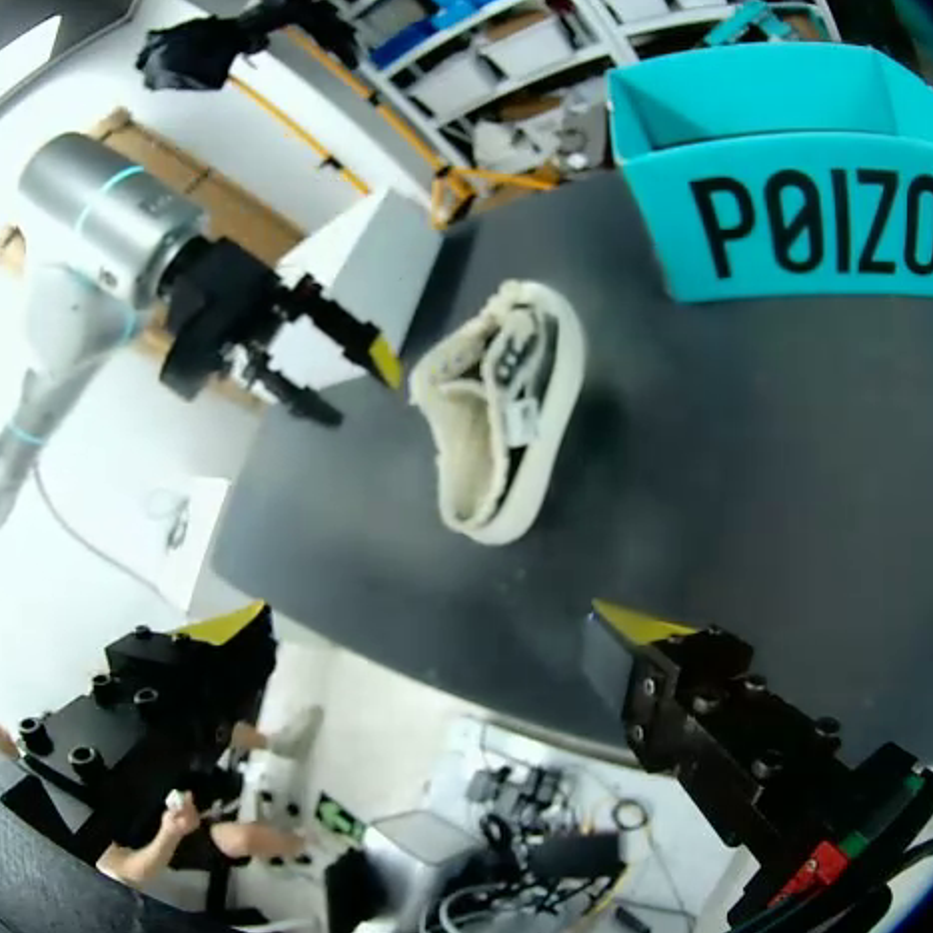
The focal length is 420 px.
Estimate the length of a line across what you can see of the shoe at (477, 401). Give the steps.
Actual size ≈ 14.1 cm
Opposite edges: (407, 378), (565, 431)
Apparent size = √((565 − 407)² + (431 − 378)²) = 167 px
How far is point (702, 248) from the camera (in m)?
0.257
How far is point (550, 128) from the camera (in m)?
1.634
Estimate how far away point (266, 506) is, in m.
0.653
